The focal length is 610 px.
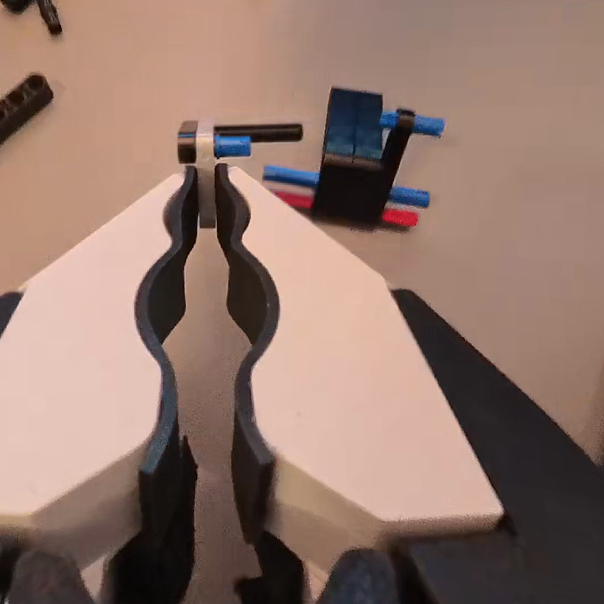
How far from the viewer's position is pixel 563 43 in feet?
0.671

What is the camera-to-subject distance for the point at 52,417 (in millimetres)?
73

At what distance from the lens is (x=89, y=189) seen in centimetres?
17.9

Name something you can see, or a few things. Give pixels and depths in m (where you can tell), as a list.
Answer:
- black axle (262, 133)
- grey table (387, 17): 0.201 m

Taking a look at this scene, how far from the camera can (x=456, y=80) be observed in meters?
0.198

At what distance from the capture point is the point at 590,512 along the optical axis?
0.238ft

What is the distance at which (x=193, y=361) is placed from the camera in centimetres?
17.2

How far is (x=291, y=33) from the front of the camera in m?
0.196
